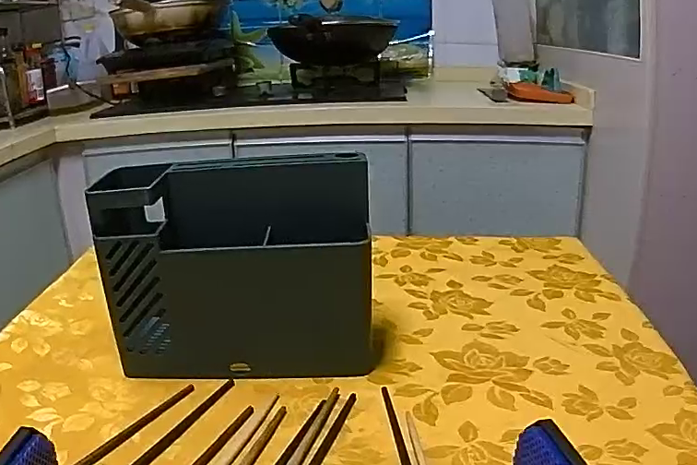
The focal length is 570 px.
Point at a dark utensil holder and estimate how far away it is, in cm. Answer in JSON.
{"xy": [252, 275], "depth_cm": 39.3}
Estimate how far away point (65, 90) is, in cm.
145.0
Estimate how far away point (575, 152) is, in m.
1.057
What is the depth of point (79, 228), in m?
1.329
